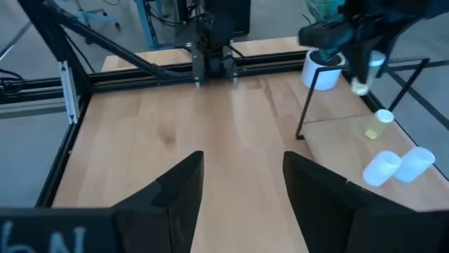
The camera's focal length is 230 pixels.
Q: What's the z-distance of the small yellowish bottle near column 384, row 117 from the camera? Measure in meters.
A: 0.403 m.
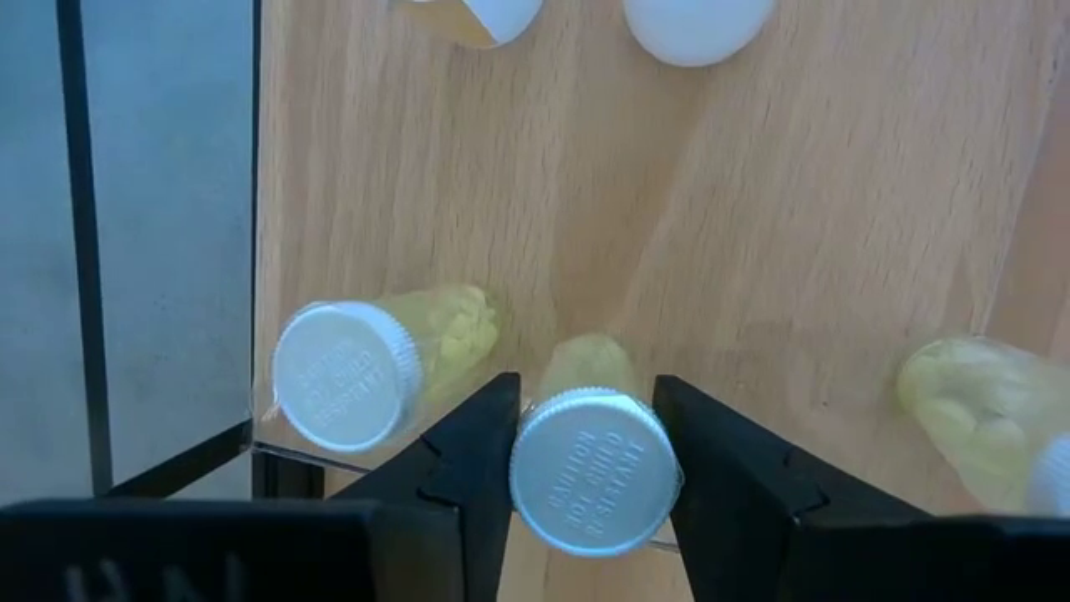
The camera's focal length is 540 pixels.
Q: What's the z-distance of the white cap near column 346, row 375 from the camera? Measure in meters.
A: 0.095 m.
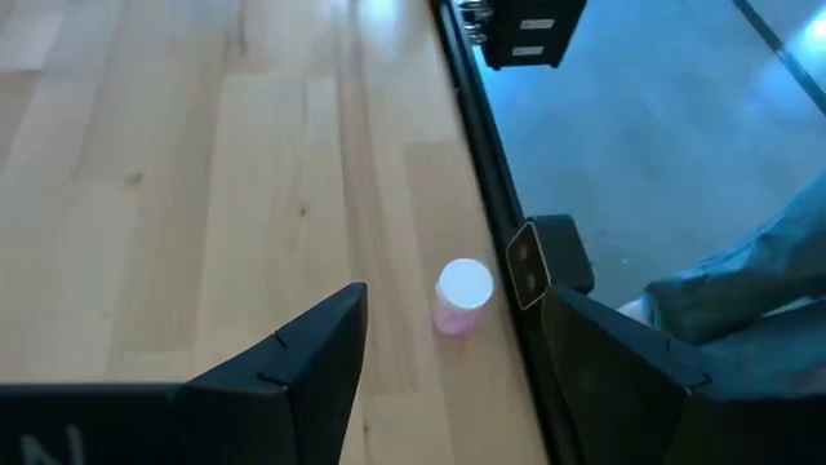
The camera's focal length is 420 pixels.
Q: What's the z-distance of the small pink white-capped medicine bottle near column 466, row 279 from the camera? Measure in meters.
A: 0.211 m.
